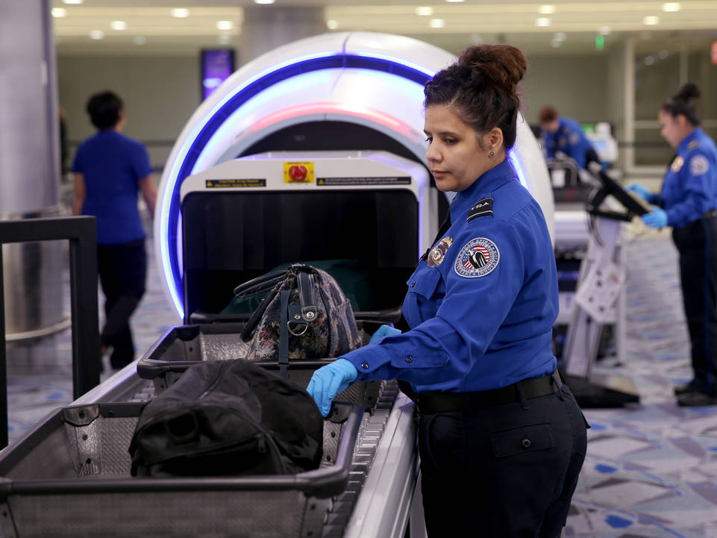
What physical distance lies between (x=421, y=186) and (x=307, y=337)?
68 cm

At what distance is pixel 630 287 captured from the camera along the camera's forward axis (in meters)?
8.76

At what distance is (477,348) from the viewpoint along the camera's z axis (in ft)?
5.21

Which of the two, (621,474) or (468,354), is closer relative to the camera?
(468,354)

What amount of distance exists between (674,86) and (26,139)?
20.6 meters

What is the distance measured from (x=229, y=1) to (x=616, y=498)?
11.0 metres

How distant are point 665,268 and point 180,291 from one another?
7.86 m

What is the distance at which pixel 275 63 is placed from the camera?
122 inches

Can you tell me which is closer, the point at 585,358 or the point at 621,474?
the point at 621,474

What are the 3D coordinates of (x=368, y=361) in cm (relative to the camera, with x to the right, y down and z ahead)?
(2, 16, 158)

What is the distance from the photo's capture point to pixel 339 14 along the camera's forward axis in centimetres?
1518

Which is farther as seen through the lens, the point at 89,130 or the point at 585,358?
the point at 89,130

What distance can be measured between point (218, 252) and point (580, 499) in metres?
2.02

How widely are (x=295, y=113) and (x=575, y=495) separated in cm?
200

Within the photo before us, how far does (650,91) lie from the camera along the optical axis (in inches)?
911

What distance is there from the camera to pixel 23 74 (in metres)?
5.54

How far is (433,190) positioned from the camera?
111 inches

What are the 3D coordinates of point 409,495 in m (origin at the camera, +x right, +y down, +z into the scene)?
(0.10, 0.44, 1.77)

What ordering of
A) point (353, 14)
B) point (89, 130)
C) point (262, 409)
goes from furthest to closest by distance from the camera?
point (89, 130) → point (353, 14) → point (262, 409)

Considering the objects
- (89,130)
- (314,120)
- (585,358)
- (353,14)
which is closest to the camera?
(314,120)

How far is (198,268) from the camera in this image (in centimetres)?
261

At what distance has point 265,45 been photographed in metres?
13.8

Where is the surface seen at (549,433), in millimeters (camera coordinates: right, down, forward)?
(375, 322, 1795)
